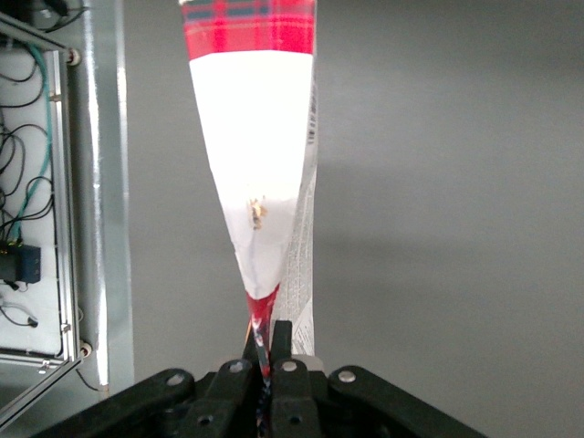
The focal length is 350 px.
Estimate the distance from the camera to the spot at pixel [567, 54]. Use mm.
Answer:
about 458 millimeters
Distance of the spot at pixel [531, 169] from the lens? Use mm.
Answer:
about 484 millimeters
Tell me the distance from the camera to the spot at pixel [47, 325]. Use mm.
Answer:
about 1300 millimeters
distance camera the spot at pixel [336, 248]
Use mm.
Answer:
about 531 millimeters
